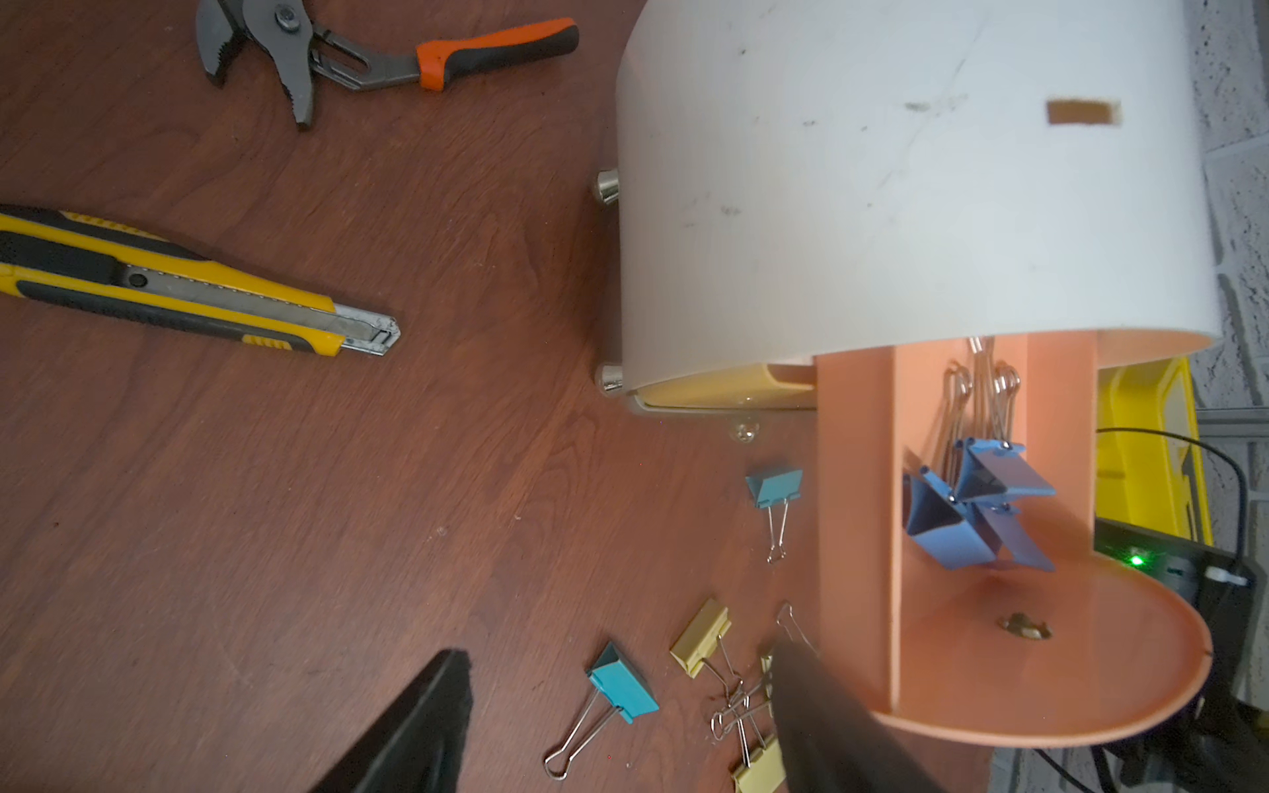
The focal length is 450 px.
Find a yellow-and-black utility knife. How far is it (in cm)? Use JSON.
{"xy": [178, 287], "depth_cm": 19.5}
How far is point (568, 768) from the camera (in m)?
0.295
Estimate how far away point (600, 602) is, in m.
0.311
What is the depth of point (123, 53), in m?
0.199
